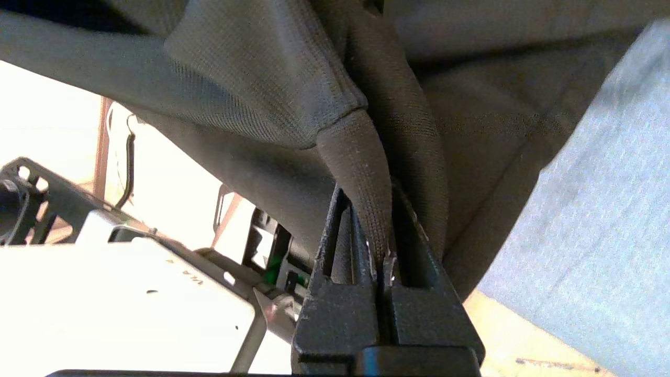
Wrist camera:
distance from the spot at pixel (4,187) to the spot at pixel (627,131)? I need it in inches.
28.8 in.

I'd like the distance from the camera to the spot at pixel (207,274). I need it in inches.
16.4 in.

Distance of the spot at pixel (627,131) from the lens? I need it in inches.
7.5 in.

What depth would a depth sensor at the camera report for the spot at pixel (48,211)? I need it in inches.
20.1 in.

